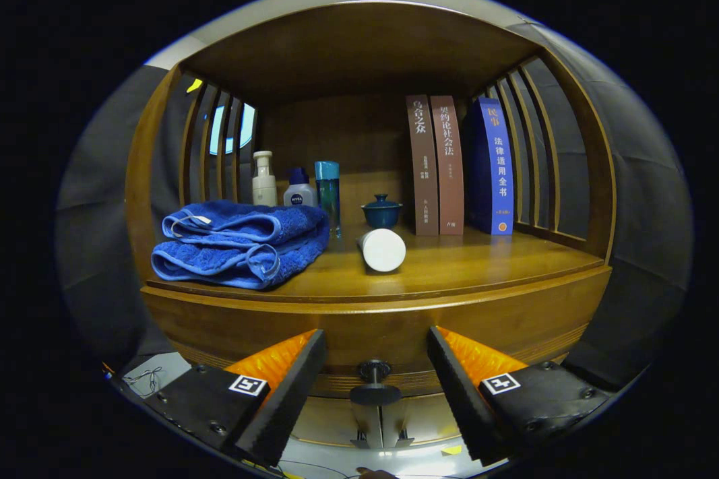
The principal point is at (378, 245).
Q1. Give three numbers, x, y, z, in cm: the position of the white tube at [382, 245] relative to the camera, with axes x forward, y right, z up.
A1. (17.8, 0.4, 0.0)

